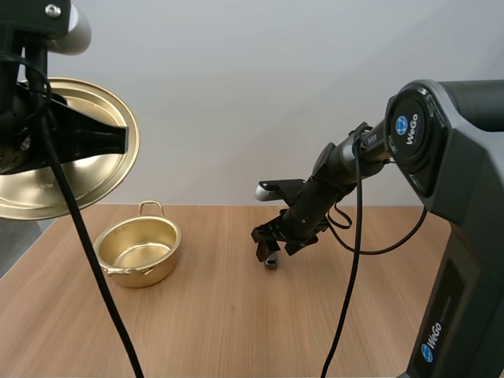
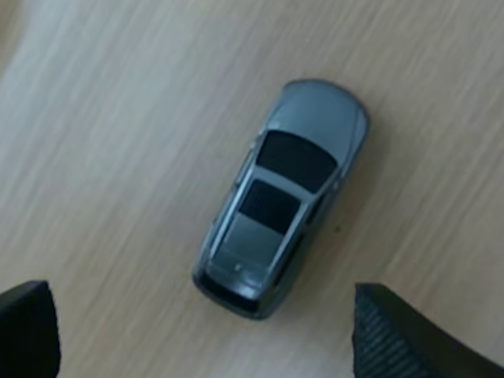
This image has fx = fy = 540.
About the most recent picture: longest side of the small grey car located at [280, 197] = 64mm
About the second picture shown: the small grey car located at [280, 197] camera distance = 134mm
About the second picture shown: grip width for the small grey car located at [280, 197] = 25mm
